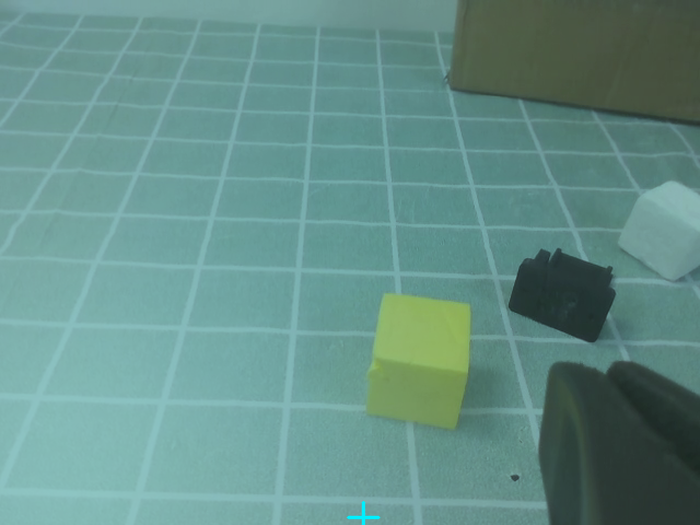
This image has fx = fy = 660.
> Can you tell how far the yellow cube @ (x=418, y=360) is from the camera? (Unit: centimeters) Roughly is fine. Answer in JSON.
{"answer_cm": 24}
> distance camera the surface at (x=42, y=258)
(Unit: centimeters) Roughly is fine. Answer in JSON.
{"answer_cm": 32}
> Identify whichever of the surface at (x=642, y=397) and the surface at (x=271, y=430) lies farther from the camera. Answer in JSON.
{"answer": "surface at (x=271, y=430)"}
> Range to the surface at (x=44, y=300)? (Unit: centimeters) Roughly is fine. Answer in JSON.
{"answer_cm": 30}
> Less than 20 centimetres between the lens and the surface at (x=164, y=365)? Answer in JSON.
{"answer": false}
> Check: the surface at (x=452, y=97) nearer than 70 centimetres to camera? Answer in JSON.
{"answer": true}
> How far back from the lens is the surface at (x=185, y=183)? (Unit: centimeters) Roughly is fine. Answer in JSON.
{"answer_cm": 38}
